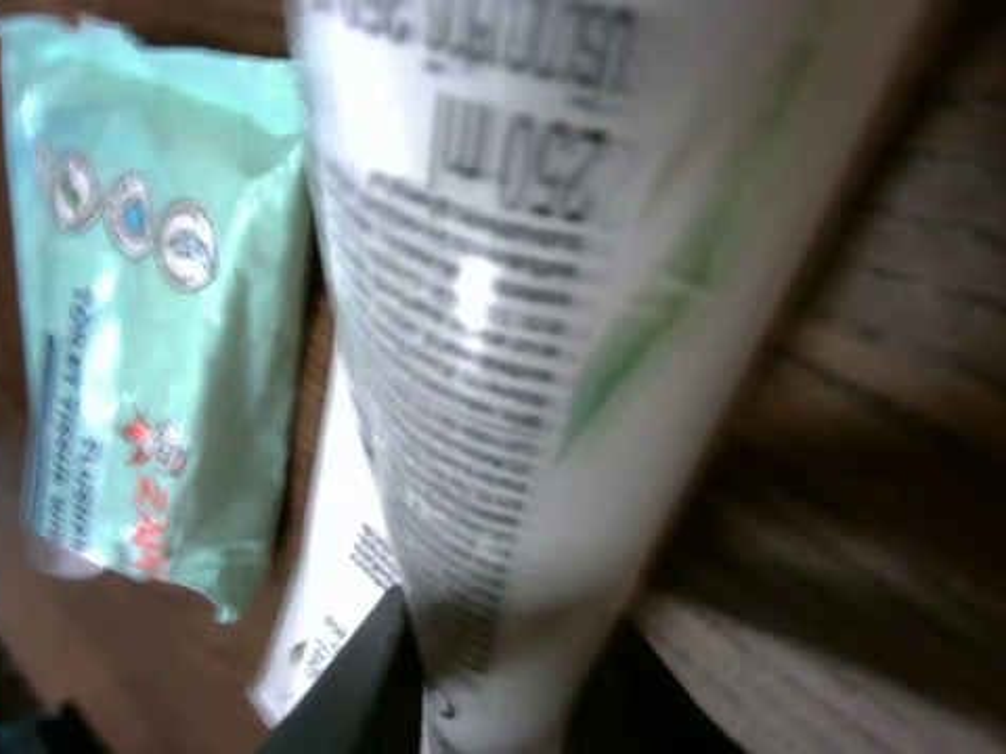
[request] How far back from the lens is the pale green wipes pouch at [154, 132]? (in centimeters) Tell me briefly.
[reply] The range from the camera to the pale green wipes pouch at [154, 132] is 11.1 centimetres.
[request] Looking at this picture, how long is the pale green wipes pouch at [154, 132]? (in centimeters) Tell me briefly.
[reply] The physical length of the pale green wipes pouch at [154, 132] comes to roughly 10.4 centimetres.
